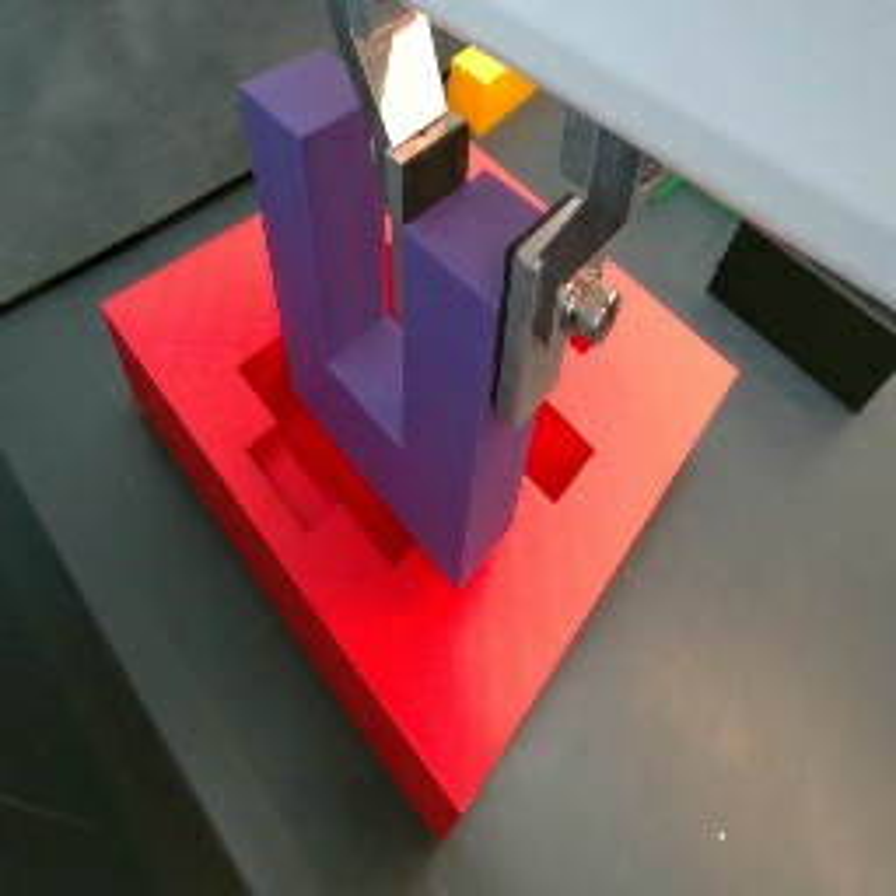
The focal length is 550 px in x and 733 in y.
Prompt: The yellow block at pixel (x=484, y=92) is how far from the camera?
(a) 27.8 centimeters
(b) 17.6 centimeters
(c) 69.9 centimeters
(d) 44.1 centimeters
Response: (d) 44.1 centimeters

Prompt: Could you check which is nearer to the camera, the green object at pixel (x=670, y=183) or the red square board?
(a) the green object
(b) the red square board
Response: (b) the red square board

